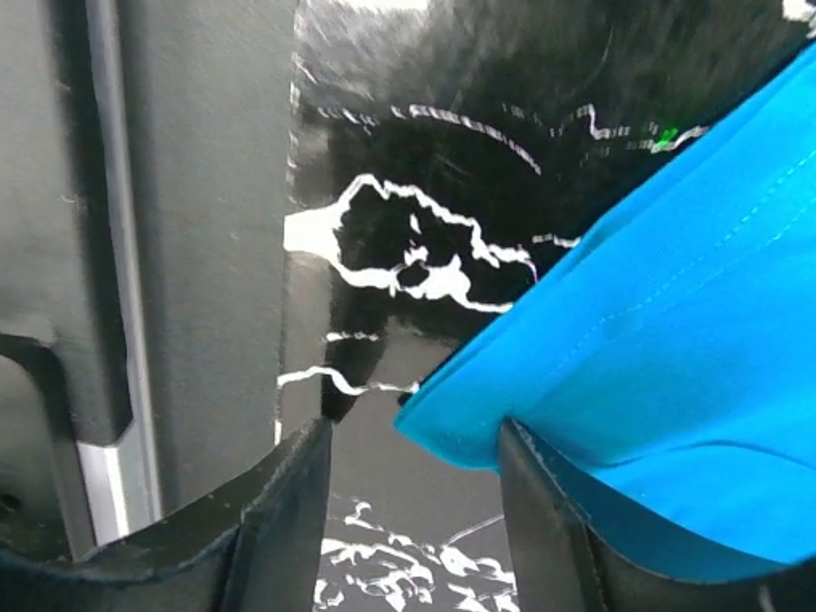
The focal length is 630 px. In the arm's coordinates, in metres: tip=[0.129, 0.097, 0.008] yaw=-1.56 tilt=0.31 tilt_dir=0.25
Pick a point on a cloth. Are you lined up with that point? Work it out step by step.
Cloth: pixel (722, 354)
Where the gripper would land: (412, 424)
Offset right in the image ≈ 0.065 m
Offset up in the image ≈ 0.024 m
Image right, in the arm's axes = (cos(yaw), sin(yaw)) = (cos(-1.56), sin(-1.56)) = (0.011, -1.000)
Image up, in the arm's axes = (-sin(yaw), cos(yaw)) = (1.000, 0.011)
Move = offset right * image right + offset up * image up = 0.065 * (0.011, -1.000) + 0.024 * (1.000, 0.011) = (0.025, -0.065) m
New position = tip + move = (0.129, 0.097) + (0.025, -0.065) = (0.154, 0.032) m
Distance to move = sqrt(0.025^2 + (-0.065)^2) = 0.070 m
Lined up (within 0.02 m)? 0.070 >= 0.02, so no
